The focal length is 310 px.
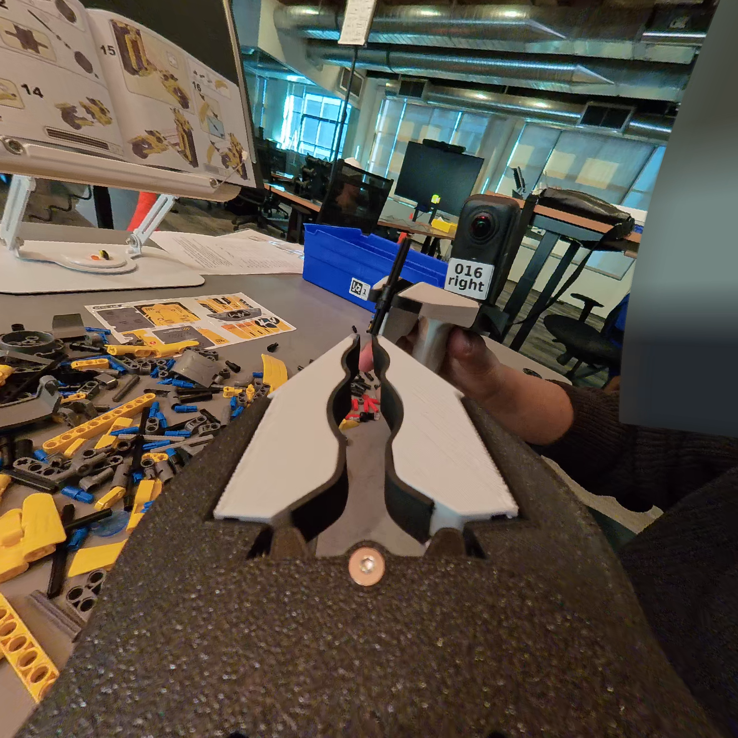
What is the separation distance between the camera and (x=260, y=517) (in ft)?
0.207

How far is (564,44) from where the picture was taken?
347.5 centimetres

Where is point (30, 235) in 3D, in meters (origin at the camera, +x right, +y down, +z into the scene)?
(-0.484, -0.191, 0.442)

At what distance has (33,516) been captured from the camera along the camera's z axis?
6.18 inches

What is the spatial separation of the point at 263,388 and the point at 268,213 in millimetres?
4859

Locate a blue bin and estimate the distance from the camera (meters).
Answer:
[359,259], 0.548 meters

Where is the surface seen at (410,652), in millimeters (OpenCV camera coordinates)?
(6, 39, 43)

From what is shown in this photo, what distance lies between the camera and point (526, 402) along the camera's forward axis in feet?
1.036

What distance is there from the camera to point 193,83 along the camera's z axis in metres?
0.375

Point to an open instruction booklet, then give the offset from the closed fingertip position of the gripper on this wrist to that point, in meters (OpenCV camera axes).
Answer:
(120, 88), offset (-0.252, -0.270, 0.161)

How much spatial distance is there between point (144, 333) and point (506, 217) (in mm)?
364

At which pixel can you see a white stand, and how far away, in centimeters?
[80, 259], 39.5 centimeters

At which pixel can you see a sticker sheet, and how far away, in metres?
(191,319), 0.378 metres

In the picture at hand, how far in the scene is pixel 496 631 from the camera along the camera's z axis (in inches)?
1.76

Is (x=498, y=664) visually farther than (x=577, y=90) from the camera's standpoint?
No

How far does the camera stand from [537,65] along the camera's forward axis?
3950 mm

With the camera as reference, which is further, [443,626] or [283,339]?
[283,339]

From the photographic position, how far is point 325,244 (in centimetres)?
56.8

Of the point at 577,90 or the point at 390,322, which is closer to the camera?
the point at 390,322

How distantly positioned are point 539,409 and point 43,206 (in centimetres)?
383.8
